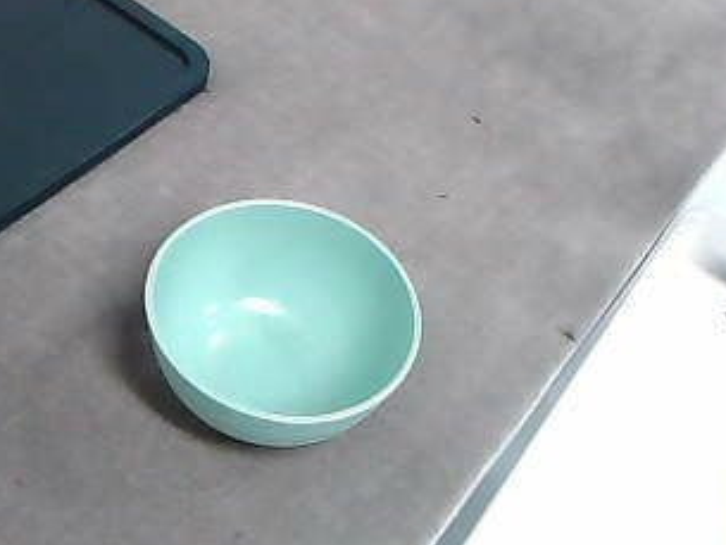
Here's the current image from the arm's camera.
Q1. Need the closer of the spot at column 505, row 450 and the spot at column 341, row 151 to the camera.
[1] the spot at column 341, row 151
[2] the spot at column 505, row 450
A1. 2

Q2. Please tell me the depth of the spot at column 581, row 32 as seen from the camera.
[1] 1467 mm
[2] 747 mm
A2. 2

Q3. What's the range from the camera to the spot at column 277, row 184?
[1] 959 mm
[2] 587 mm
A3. 2

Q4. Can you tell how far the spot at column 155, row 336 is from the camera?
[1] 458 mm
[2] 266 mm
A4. 1

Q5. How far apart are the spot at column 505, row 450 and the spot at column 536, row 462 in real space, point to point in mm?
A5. 16 mm

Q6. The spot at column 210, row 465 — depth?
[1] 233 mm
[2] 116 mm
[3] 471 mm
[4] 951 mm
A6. 3

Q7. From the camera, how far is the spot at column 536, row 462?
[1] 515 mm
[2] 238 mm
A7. 1

